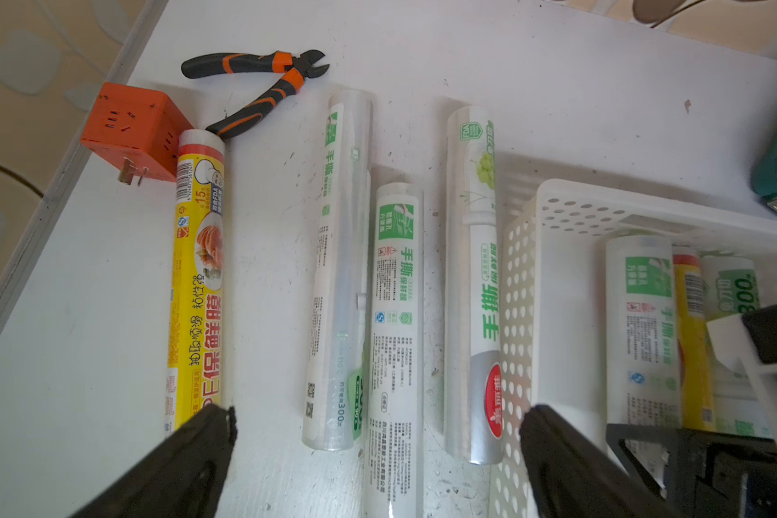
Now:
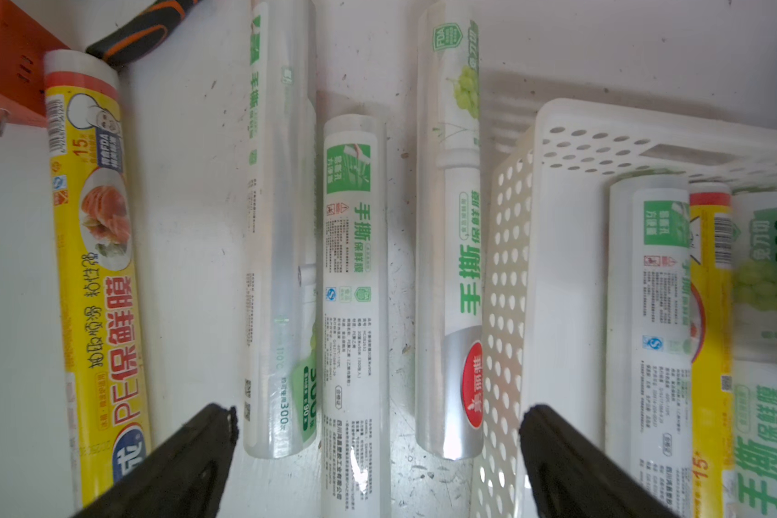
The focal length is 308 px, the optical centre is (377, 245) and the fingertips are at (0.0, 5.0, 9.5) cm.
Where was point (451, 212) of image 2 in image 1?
[475, 258]
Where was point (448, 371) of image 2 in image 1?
[473, 387]
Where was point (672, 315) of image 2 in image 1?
[653, 354]
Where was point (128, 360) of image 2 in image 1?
[215, 363]
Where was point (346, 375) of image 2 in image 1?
[391, 383]
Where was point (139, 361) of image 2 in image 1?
[220, 365]
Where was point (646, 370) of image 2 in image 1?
[631, 401]
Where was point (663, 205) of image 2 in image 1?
[641, 260]
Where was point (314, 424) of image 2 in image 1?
[361, 427]
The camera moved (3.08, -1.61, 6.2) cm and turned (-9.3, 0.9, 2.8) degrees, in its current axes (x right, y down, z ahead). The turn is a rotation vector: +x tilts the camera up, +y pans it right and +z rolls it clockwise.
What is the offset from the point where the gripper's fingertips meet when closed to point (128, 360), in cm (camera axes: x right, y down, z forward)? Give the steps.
In image 1: (215, 363)
Lens distortion: small
Without the rotation = (215, 363) rotated by (9.3, -0.9, -2.8) degrees = (221, 317)
Shift in x = 221 − 128 = 93 px
Pixels from centre = 221 − 377 = -156 px
Depth = (focal length × move right − pixels from centre × move ahead) / shift = (308 × 3.08 − (-156) × 6.2) / 93 = (948.64 − (-967.2)) / 93 = 1915.84 / 93 = 20.6 cm
Right of the camera ≈ -16.7 cm
Down from the camera ≈ 7.2 cm
Offset = (right, down, depth) − fingertips = (-16.7, 7.2, 20.6) − (0.0, 5.0, 9.5) = (-16.7, 2.2, 11.1) cm
If I closed now, would that point be between the fingertips? no
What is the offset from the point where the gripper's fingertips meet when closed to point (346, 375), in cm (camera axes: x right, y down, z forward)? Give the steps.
In image 1: (391, 383)
Lens distortion: small
Without the rotation = (391, 383) rotated by (9.3, -0.9, -2.8) degrees = (391, 326)
Shift in y = 326 − 375 = -49 px
Pixels from centre = 326 − 245 = 81 px
Depth = (focal length × move down − pixels from centre × move ahead) / shift = (308 × (-1.61) − 81 × 6.2) / (-49) = (-495.88 − 502.2) / (-49) = -998.08 / (-49) = 20.4 cm
Right of the camera ≈ -2.0 cm
Down from the camera ≈ 8.1 cm
Offset = (right, down, depth) − fingertips = (-2.0, 8.1, 20.4) − (0.0, 5.0, 9.5) = (-2.0, 3.1, 10.9) cm
If I closed now, would that point be between the fingertips? no
